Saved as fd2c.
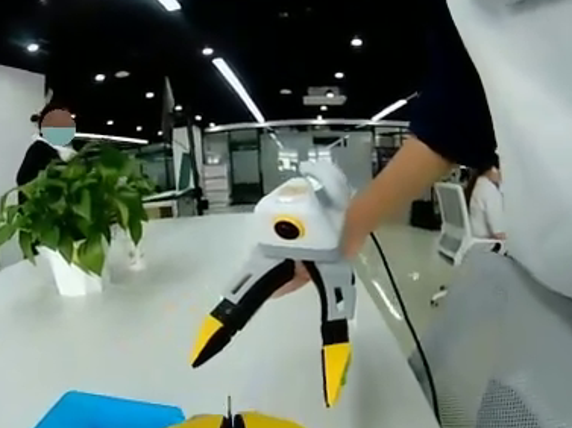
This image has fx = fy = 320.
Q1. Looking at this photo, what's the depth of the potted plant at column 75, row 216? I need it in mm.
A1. 521 mm

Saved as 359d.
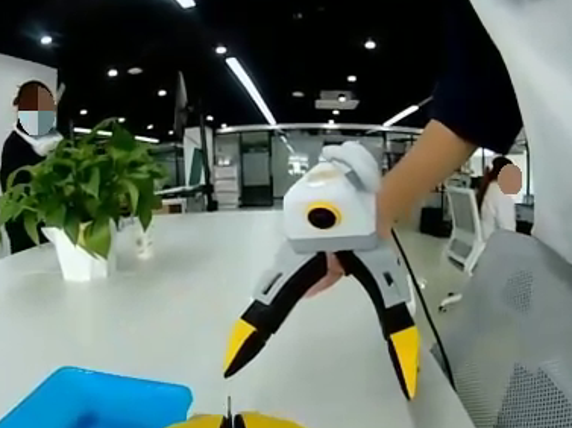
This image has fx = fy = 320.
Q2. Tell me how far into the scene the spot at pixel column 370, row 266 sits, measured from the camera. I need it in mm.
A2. 253 mm

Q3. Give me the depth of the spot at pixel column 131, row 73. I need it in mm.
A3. 3784 mm

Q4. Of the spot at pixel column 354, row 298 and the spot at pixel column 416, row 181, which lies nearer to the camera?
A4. the spot at pixel column 416, row 181

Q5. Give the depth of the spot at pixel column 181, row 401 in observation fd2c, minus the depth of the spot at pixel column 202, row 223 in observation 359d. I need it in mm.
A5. -1077 mm

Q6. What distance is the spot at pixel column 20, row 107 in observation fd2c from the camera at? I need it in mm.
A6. 2445 mm

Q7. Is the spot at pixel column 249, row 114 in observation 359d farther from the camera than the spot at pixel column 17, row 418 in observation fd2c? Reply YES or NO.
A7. YES

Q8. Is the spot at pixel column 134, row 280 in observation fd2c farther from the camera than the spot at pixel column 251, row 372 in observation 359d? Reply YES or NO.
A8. YES

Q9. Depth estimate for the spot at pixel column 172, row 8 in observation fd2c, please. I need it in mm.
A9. 2250 mm

